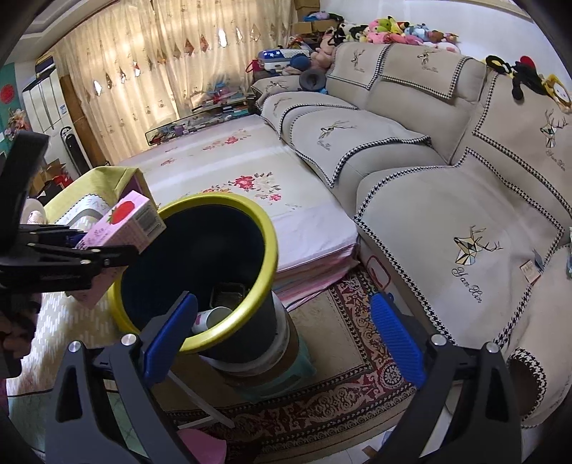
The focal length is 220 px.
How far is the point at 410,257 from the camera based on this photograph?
0.513 metres

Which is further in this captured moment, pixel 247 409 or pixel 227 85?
pixel 227 85

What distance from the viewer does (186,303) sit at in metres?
0.098

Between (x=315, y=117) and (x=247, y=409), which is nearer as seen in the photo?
(x=247, y=409)

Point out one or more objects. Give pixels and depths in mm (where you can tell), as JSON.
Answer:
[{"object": "carton", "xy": [125, 222], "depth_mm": 157}, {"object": "white cup", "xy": [211, 319]}, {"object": "floral mattress", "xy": [250, 178], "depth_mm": 1205}, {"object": "dark tray", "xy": [228, 292], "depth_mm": 427}, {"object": "patterned rug", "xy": [340, 392], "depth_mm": 610}, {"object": "beige sofa", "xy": [446, 178], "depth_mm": 599}]

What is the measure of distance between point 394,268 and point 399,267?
0.023 m

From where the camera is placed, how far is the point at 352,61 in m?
1.234

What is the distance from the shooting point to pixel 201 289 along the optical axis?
1.314 ft

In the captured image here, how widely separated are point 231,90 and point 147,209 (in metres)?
2.666

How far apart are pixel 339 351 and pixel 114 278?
2.558 feet

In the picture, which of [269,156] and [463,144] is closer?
[463,144]

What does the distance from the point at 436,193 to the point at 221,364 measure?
72.2 cm

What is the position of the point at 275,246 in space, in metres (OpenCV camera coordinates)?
(-0.008, 0.013, 0.229)

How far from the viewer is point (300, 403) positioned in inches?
23.69

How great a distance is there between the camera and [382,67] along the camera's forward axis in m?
1.017

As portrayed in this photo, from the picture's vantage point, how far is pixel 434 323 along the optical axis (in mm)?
414

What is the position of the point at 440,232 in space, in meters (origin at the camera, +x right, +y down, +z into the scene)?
(0.410, -0.005, 0.471)

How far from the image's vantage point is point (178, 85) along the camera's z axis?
1.991 meters
